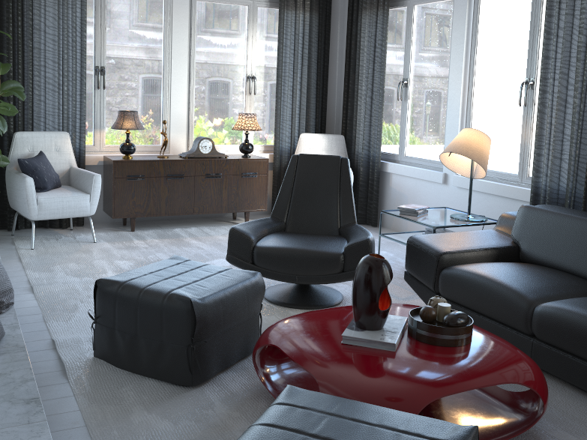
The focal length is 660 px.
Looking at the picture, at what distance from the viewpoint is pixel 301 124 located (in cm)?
646

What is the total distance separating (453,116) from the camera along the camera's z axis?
5.27m

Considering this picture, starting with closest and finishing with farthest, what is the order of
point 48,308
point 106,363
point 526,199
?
point 106,363, point 48,308, point 526,199

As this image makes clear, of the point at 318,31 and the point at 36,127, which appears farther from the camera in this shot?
the point at 318,31

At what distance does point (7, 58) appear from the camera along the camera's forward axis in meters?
5.12

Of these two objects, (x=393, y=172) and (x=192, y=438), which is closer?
(x=192, y=438)

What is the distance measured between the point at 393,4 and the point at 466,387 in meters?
4.46

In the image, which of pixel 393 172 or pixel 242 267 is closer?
pixel 242 267

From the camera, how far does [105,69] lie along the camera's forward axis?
5619mm

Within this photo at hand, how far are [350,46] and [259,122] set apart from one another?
1.16m

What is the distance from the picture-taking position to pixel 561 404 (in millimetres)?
2747

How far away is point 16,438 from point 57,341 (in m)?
1.12

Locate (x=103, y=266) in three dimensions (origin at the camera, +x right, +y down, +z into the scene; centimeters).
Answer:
(-128, 31, 446)

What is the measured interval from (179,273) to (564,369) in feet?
5.60

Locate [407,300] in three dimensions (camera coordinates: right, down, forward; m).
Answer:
(0.68, 0.47, 4.03)

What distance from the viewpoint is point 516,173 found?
189 inches

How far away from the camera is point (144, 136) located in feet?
19.4

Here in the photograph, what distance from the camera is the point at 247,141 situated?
5959 mm

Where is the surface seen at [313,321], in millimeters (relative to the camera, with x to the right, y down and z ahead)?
(80, 406, 2705)

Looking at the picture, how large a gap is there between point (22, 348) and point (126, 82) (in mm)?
3543

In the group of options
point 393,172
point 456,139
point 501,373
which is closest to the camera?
point 501,373

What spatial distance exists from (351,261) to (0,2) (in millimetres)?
3555

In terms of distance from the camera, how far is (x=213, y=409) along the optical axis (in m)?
2.59
